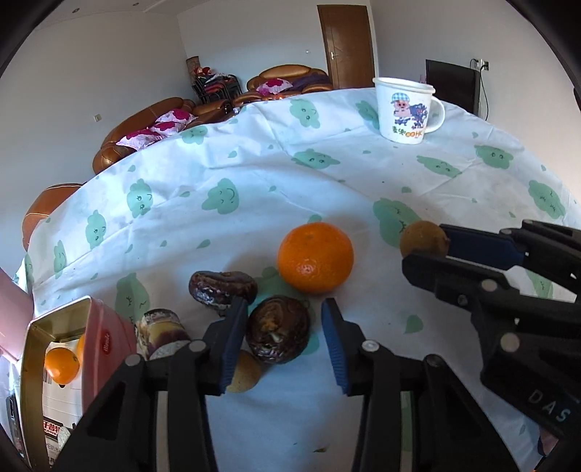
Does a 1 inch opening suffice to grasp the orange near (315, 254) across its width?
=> No
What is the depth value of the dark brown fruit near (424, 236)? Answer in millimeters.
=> Somewhere near 95 millimeters.
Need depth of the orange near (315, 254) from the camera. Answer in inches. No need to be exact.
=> Its depth is about 5 inches.
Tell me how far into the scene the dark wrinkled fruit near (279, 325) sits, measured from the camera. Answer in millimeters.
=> It's 108 millimeters away.
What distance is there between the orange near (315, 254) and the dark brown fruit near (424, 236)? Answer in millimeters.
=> About 61 millimeters, straight-line.
